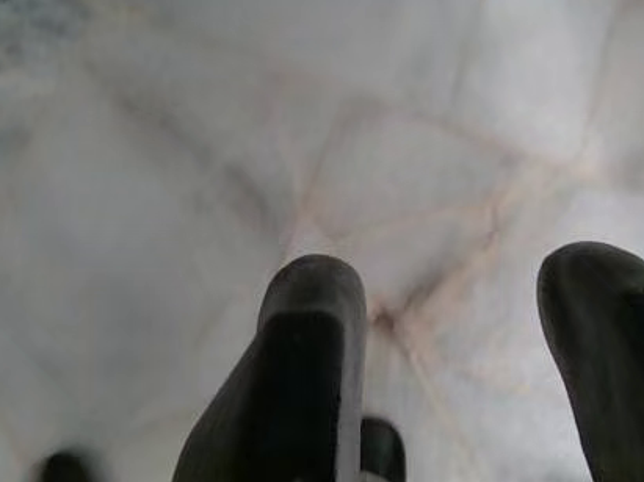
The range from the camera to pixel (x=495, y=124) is 673 mm.
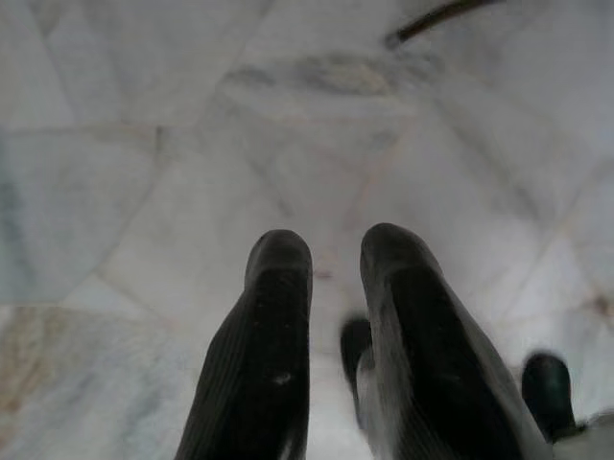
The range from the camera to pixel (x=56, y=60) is 825 mm.
